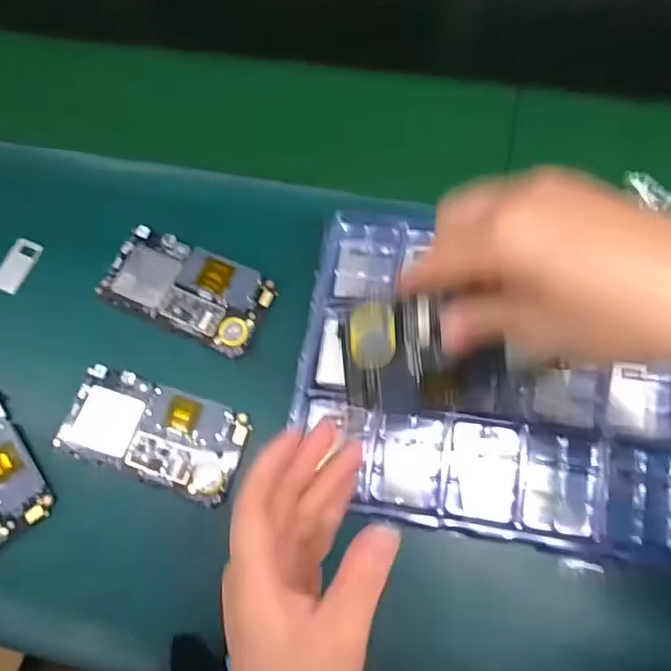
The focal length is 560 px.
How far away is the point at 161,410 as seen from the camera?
395 mm

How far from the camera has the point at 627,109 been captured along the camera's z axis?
1.876 ft

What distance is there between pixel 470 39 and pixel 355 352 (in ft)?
1.796

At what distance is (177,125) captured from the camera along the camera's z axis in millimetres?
754

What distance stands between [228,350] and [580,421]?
241mm

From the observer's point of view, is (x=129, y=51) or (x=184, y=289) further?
(x=129, y=51)

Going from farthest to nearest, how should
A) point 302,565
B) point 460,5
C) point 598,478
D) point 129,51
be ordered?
1. point 129,51
2. point 460,5
3. point 598,478
4. point 302,565

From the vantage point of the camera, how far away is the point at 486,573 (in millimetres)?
402

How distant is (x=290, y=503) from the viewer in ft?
0.894

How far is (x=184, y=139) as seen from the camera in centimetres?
75.2

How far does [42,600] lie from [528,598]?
12.77 inches

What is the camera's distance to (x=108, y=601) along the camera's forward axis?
13.96 inches

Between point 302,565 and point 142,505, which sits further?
point 142,505

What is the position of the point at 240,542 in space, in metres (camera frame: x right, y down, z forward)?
(-0.042, 0.092, 0.249)

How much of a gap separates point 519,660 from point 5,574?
1.139 ft

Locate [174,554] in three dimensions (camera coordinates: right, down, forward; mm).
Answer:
(-102, 139, 358)

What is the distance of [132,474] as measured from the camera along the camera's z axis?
0.384m

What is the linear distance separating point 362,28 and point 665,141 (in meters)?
0.366

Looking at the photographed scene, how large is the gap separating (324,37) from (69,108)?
0.333 metres

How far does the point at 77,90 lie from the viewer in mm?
698

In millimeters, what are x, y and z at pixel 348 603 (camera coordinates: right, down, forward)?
(6, 113, 238)

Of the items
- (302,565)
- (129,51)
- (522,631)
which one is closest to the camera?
(302,565)
